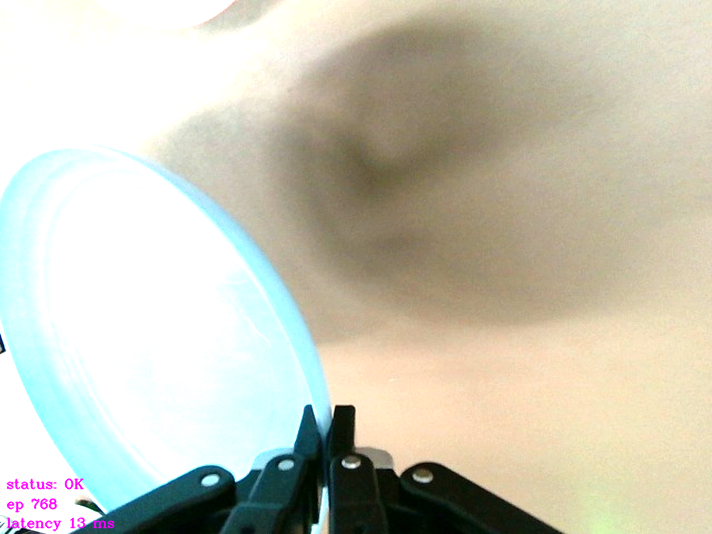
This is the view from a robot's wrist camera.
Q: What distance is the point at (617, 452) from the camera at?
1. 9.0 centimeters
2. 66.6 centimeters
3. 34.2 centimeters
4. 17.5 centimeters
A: 3
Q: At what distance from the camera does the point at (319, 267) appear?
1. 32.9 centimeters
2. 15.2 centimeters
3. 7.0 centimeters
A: 1
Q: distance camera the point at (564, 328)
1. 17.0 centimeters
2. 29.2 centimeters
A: 2
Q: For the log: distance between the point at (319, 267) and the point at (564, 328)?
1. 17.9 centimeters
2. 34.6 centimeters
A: 1
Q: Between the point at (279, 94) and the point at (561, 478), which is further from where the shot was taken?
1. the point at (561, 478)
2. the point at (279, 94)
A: 1
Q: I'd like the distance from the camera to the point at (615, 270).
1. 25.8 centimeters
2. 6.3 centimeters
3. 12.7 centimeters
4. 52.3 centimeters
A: 1
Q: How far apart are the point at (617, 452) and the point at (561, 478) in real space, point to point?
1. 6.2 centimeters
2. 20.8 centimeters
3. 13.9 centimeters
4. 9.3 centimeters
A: 1
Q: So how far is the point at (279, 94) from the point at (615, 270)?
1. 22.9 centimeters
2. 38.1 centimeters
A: 1
